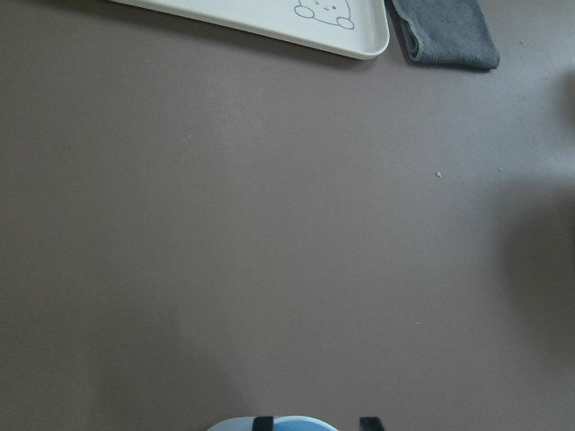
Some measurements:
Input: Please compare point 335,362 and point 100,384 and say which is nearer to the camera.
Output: point 100,384
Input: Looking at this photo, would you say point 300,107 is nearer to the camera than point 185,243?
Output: no
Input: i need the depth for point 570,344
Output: 14.7 inches
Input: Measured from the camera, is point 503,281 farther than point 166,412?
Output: yes
